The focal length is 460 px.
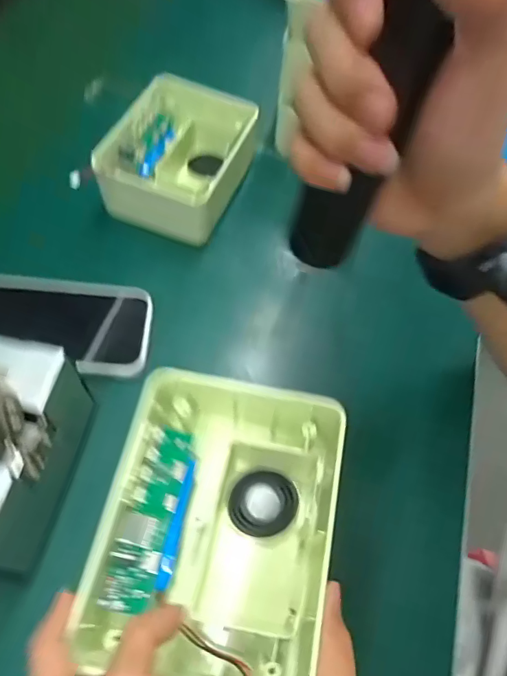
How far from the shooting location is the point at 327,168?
7.90 inches

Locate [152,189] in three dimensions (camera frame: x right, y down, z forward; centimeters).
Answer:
(-8.3, -11.9, 40.8)

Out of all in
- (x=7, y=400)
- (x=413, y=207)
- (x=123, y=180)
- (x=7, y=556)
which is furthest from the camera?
(x=123, y=180)

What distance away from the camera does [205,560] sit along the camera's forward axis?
246 millimetres

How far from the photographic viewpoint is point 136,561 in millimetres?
211

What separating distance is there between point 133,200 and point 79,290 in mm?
92

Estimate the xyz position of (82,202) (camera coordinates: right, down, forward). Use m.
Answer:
(-0.166, -0.127, 0.481)

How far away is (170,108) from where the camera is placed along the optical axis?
1.629ft

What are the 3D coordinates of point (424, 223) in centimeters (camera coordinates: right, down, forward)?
(8.5, -5.4, 23.7)

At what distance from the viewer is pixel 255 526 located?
0.792 feet

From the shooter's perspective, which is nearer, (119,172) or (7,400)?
(7,400)

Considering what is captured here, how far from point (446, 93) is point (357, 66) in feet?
0.11

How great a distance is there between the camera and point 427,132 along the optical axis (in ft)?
0.63

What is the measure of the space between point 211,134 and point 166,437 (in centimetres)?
33.7

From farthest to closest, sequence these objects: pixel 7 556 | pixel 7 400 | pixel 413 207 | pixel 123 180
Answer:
1. pixel 123 180
2. pixel 7 556
3. pixel 7 400
4. pixel 413 207

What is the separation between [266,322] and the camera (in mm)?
397

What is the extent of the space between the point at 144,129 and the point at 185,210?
0.11 meters

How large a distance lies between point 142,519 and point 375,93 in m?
0.21

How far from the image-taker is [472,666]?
0.32 meters

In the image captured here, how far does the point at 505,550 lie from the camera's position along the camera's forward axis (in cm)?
33.2

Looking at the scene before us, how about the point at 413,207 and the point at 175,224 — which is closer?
the point at 413,207

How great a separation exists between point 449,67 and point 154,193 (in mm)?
283
